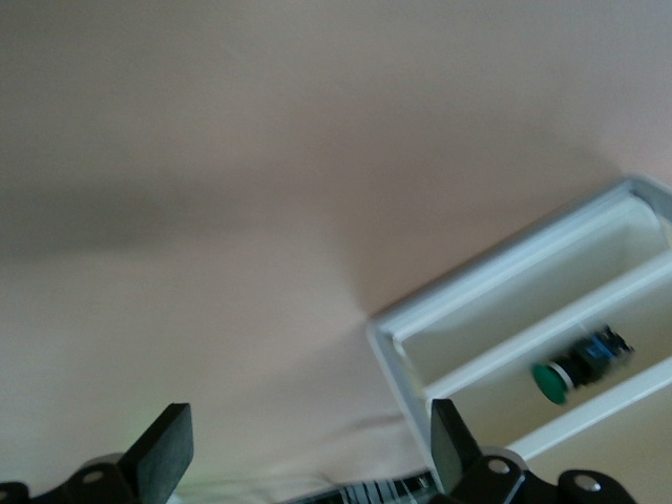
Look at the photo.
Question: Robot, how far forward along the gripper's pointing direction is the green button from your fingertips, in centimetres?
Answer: 18.9 centimetres

